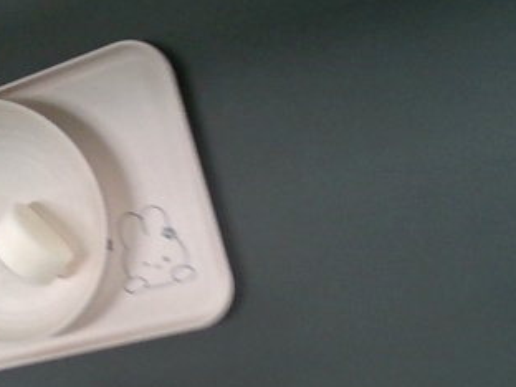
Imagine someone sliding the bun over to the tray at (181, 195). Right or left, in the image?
Right
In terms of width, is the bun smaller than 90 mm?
Yes
